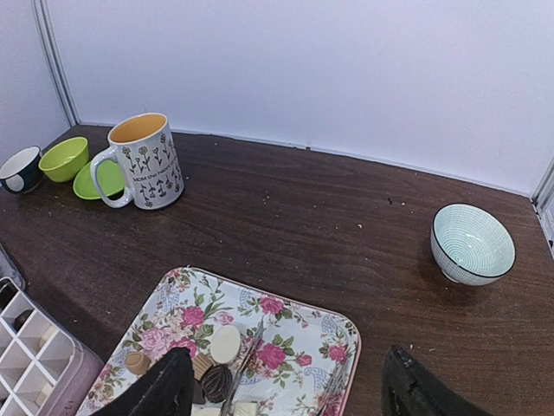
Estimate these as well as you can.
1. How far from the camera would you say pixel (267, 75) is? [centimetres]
48.3 centimetres.
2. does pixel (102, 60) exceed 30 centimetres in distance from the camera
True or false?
True.
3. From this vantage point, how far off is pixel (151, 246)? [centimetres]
35.8 centimetres.
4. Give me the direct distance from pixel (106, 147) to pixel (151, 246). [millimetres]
349 millimetres.
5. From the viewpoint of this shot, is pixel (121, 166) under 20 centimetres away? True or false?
False.
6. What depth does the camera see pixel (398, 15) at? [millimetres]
350 millimetres.
